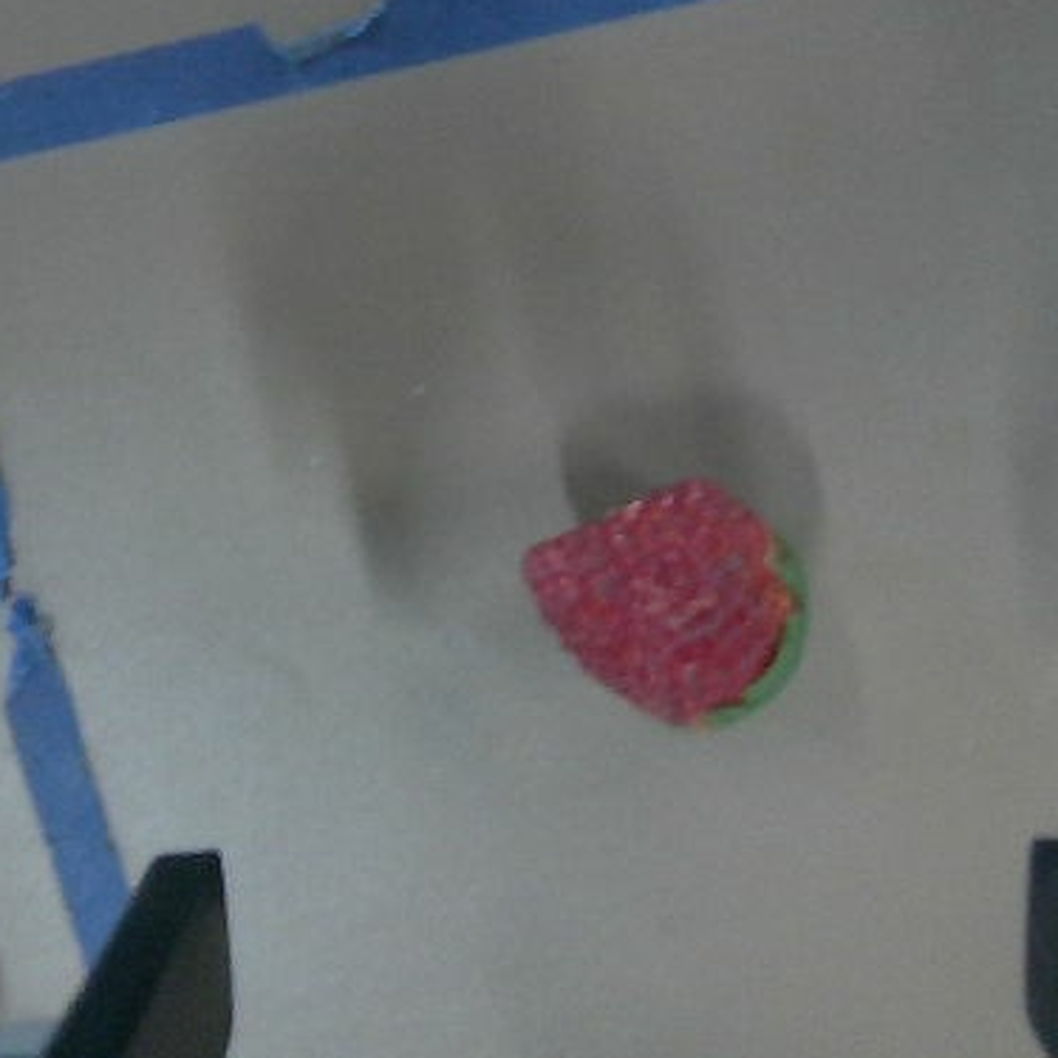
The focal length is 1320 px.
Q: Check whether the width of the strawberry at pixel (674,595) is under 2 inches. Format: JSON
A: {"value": true}
